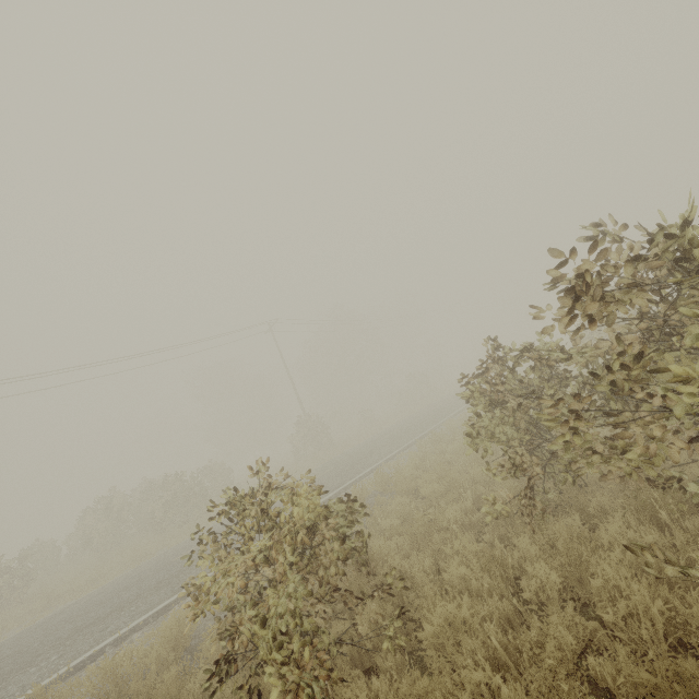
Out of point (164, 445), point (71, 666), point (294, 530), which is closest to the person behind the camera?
point (294, 530)

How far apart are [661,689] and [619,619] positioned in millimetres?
495

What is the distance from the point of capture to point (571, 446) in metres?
4.07

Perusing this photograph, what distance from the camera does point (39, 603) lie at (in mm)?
13875

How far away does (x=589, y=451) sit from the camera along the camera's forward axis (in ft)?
12.8

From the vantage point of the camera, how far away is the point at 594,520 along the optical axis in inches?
193

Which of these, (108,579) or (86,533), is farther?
(86,533)

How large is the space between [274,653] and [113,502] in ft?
77.3

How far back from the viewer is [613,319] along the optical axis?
3.15 m

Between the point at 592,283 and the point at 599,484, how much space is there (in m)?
4.68

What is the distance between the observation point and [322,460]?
24.6 m

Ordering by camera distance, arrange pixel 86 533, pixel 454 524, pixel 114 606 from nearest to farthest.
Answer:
1. pixel 454 524
2. pixel 114 606
3. pixel 86 533

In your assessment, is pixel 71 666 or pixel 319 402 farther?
pixel 319 402

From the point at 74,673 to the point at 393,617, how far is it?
7.10m

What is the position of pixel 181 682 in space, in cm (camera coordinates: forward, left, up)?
(485, 233, -462)

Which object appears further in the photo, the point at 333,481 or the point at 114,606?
the point at 333,481

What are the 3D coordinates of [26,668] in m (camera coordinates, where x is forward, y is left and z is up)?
(7.68, 7.09, -7.02)

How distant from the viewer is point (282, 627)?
3.38m

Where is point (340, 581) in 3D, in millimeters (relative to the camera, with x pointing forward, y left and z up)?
(5457, 145, -3624)
